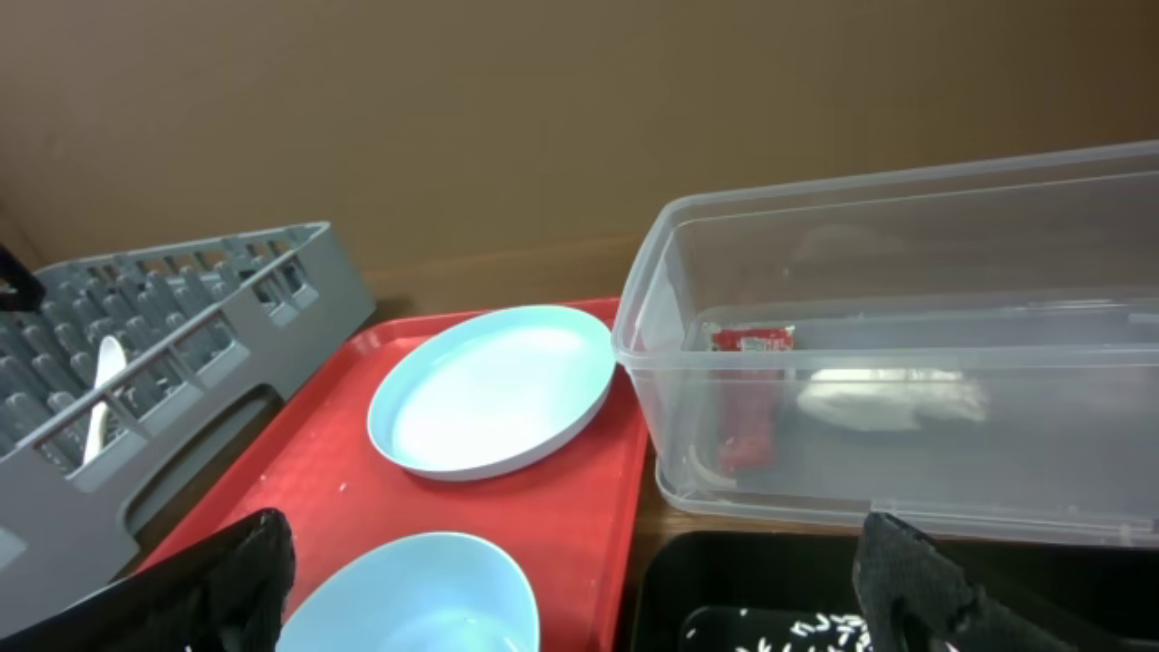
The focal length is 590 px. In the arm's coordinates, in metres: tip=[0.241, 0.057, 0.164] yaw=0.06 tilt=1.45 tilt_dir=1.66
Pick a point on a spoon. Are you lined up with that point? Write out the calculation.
Spoon: at (95, 442)
Spot straight below the gripper: below the picture
Offset right in the picture ≈ -0.346 m
Offset up in the picture ≈ 0.216 m
Picture right, in the arm's axes = (cos(yaw), sin(yaw)) = (cos(0.06), sin(0.06)) = (0.998, 0.060)
Picture up, in the arm's axes = (-sin(yaw), cos(yaw)) = (-0.060, 0.998)
Move = offset right * picture right + offset up * picture up = -0.346 * (0.998, 0.060) + 0.216 * (-0.060, 0.998) = (-0.358, 0.195) m
Target = tip + move = (0.241, 0.057) + (-0.358, 0.195) = (-0.117, 0.252) m
Length of the move = sqrt((-0.358)^2 + 0.195^2) = 0.408 m
Lined up (within 0.02 m)? 0.408 >= 0.02, so no
